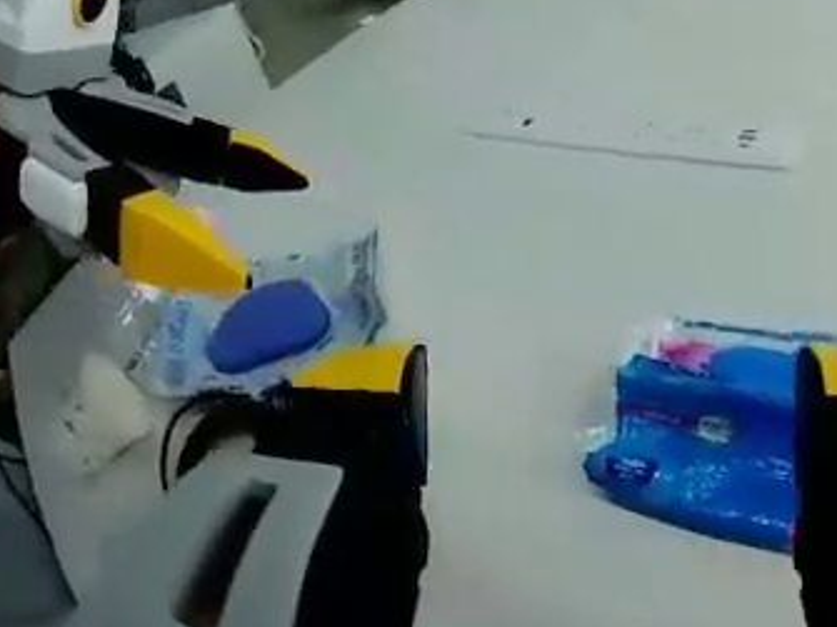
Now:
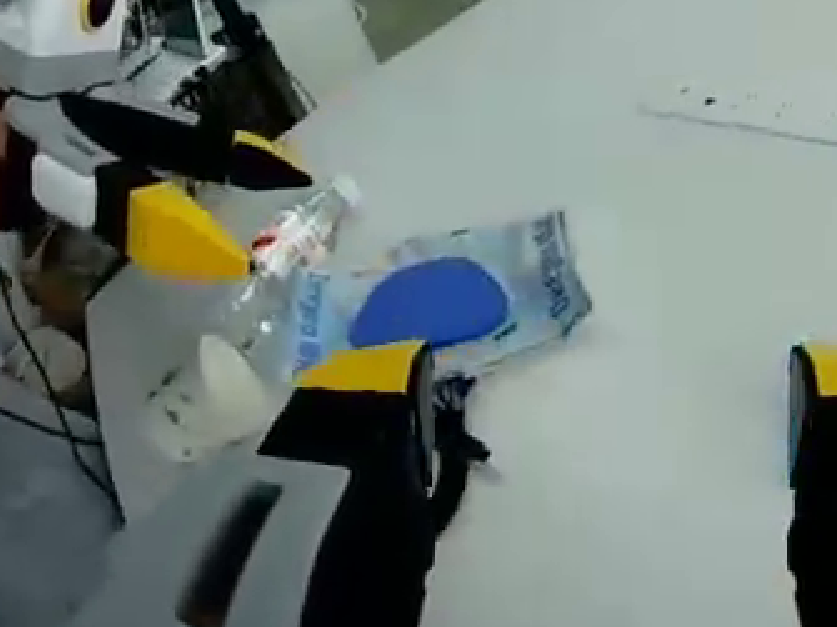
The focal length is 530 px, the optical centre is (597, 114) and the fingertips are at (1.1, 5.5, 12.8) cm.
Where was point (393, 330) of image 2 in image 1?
[242, 345]
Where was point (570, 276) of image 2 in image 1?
[373, 290]
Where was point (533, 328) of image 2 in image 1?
[345, 339]
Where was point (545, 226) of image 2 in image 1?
[362, 246]
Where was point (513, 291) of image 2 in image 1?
[334, 307]
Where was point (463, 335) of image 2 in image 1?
[294, 348]
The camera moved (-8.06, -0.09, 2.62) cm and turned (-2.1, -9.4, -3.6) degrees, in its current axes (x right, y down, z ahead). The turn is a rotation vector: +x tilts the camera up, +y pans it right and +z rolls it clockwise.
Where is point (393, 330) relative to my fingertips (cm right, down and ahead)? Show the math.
Match in image 1: (242, 345)
Lens distortion: too large to triangulate
Depth ≈ 29.9 cm
Right of the camera ≈ -13.0 cm
Down from the camera ≈ 13.8 cm
From the fingertips = (right, down, depth) − fingertips = (-13.0, 13.8, 29.9) − (1.1, 5.5, 12.8) = (-14.1, 8.3, 17.1) cm
Would closing now pinch that exact spot? no
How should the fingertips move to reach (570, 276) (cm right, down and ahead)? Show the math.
Match in image 1: (373, 290)
Lens distortion: too large to triangulate
Depth ≈ 29.3 cm
Right of the camera ≈ -1.5 cm
Down from the camera ≈ 9.3 cm
From the fingertips = (right, down, depth) − fingertips = (-1.5, 9.3, 29.3) − (1.1, 5.5, 12.8) = (-2.6, 3.8, 16.5) cm
Would closing now pinch that exact spot? no
